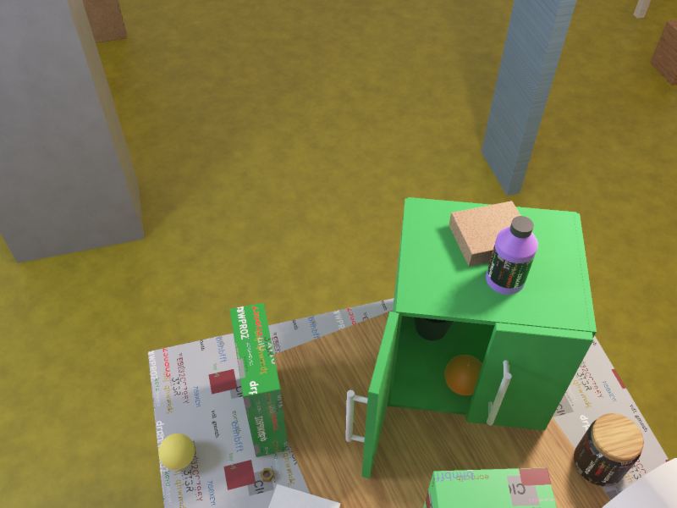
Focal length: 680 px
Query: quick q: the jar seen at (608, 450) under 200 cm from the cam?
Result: Yes.
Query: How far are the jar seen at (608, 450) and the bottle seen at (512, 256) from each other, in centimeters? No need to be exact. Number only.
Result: 36
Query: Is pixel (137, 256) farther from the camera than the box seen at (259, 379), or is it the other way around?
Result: pixel (137, 256)
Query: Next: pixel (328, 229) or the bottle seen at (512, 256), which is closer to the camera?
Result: bottle seen at (512, 256)
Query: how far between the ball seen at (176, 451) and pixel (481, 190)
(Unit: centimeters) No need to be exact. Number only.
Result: 174
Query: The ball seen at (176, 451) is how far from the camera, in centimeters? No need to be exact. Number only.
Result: 110
